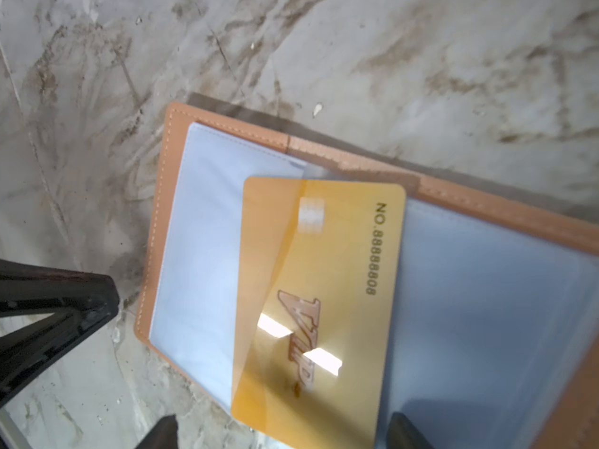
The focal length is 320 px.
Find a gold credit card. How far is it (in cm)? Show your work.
Position in the image: (322, 230)
Edge pixels: (294, 447), (326, 180)
Size in the image = √((326 − 294)² + (447 − 180)²) = 269 px
Physical size ≈ 8.4 cm
Distance from the camera = focal length × physical size / size in the image = 320 × 8.4 / 269 = 10.0 cm
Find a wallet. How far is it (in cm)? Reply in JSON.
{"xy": [542, 307], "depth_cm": 7.6}
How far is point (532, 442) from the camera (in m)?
0.080
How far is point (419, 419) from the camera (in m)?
0.091
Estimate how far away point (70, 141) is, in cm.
18.3
